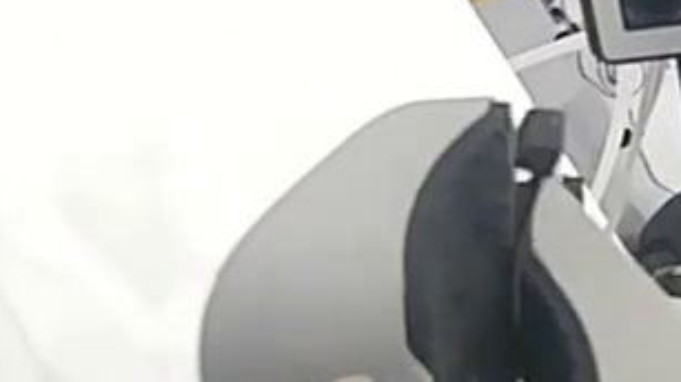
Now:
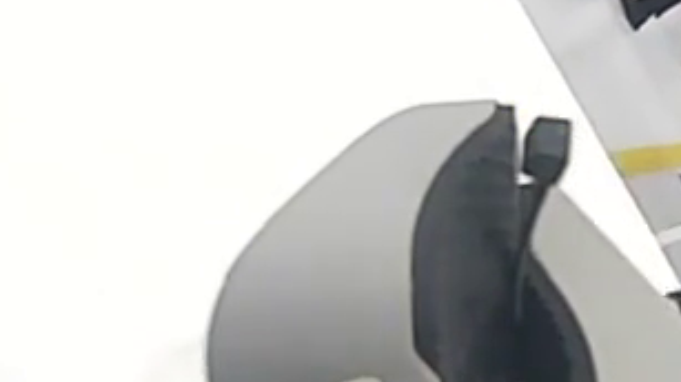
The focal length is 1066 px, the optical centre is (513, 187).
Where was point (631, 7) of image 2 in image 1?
out of view
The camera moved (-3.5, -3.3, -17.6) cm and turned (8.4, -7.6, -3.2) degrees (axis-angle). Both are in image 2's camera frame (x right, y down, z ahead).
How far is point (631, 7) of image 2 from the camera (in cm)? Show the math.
Same point in image 1: out of view, so can't triangulate
Depth ≈ 438.0 cm
